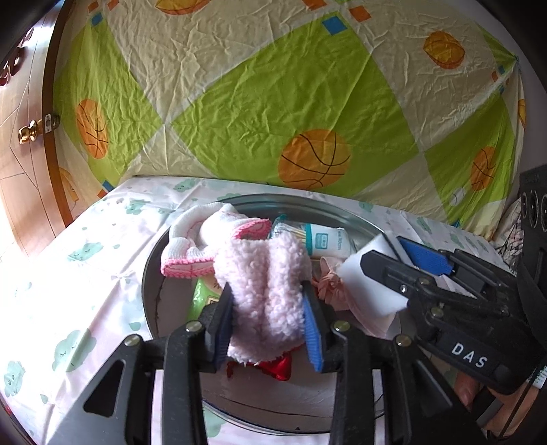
Of the point at (97, 240) and the point at (387, 118), the one farther from the camera is the point at (387, 118).
In this image, the depth of the point at (302, 255) is roughly 123 millimetres.
Comparing the point at (225, 61) with the point at (404, 202), the nearer to the camera is the point at (225, 61).
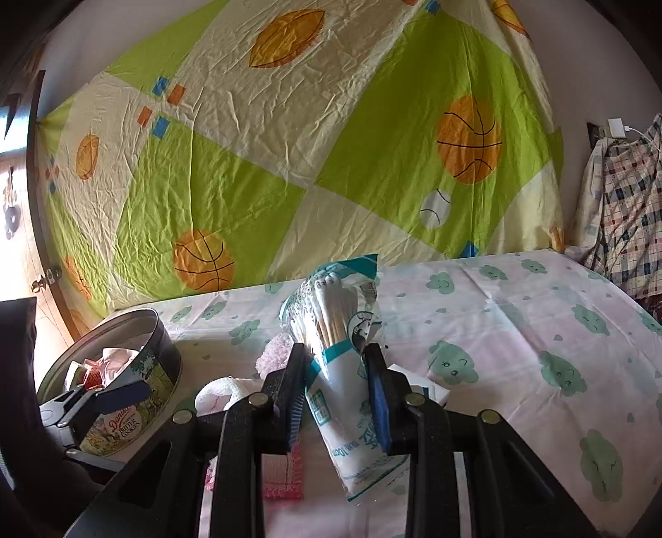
Of the point at (258, 402) and the point at (240, 216), the one farther from the camera is the point at (240, 216).
In this image, the depth of the point at (479, 198) is roughly 386 millimetres.
Comparing the point at (224, 391) with the point at (275, 136), the nearer to the camera is the point at (224, 391).
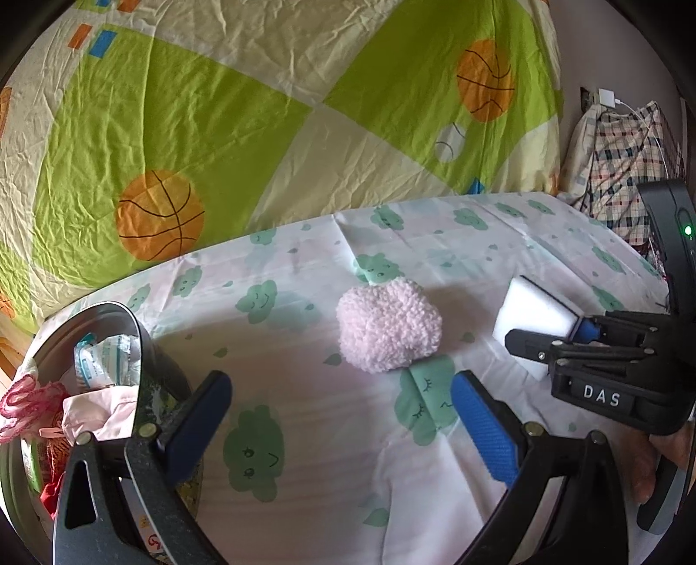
Of the point at (236, 436) and the point at (512, 205), the one farther from the camera is the point at (512, 205).
In this image, the depth of the point at (418, 168) is roughly 375 millimetres.
Comparing the point at (203, 435) with the point at (519, 102), the nearer to the camera is the point at (203, 435).
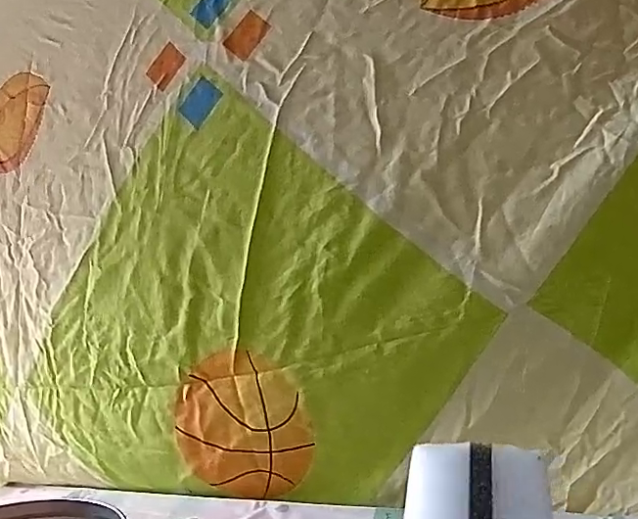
Of the point at (437, 346) and the point at (18, 310), the one farther from the camera is the point at (18, 310).
In this image, the depth of the point at (189, 107) is roughly 544 millimetres.
Comparing the point at (286, 490) with the point at (466, 391), the nearer to the camera is the point at (466, 391).
